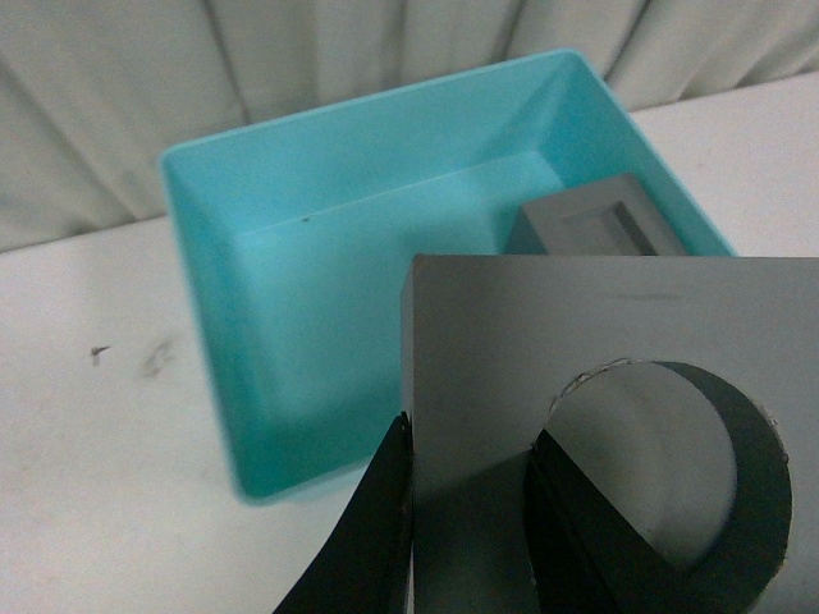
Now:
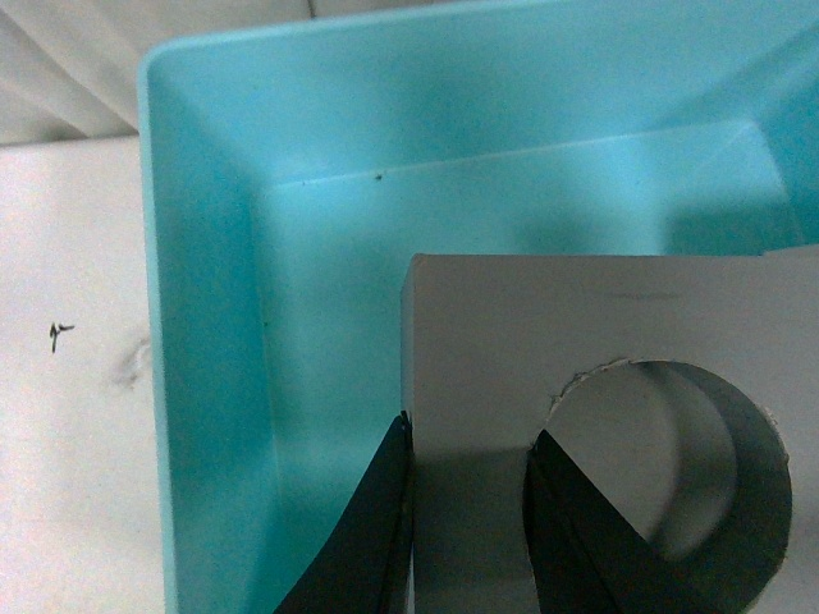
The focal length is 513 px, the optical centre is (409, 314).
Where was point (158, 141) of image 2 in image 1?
[173, 197]
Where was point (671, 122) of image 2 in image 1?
[484, 159]
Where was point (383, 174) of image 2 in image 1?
[308, 218]
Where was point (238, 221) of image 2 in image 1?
[217, 255]
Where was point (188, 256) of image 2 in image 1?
[196, 260]
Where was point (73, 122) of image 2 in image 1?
[93, 218]
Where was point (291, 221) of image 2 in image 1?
[251, 256]
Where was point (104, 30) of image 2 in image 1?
[128, 149]
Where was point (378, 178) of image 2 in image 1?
[304, 221]
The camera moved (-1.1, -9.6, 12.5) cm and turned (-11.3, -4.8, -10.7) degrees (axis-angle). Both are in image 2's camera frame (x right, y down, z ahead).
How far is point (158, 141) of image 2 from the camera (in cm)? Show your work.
In image 1: (173, 197)
Lens distortion: small
With the camera's turn undone = (173, 197) rotated by (11.3, 4.8, 10.7) degrees = (244, 50)
Parallax in y = 50 - 141 = -91 px
Pixels from centre = 50 - 314 = -264 px
Depth = (focal length * move down - pixels from centre * move ahead) / parallax = (513 * (-9.6) - (-264) * 12.5) / (-91) = (-4924.8 - (-3300)) / (-91) = -1624.8 / (-91) = 17.9 cm
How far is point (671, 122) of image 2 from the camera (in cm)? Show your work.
In image 1: (484, 159)
Lens distortion: small
With the camera's turn undone = (484, 159) rotated by (11.3, 4.8, 10.7) degrees = (577, 60)
Parallax in x = 577 - 671 = -94 px
Pixels from centre = 577 - 409 = 168 px
Depth = (focal length * move right - pixels from centre * move ahead) / parallax = (513 * (-1.1) - 168 * 12.5) / (-94) = (-564.3 - 2100) / (-94) = -2664.3 / (-94) = 28.3 cm
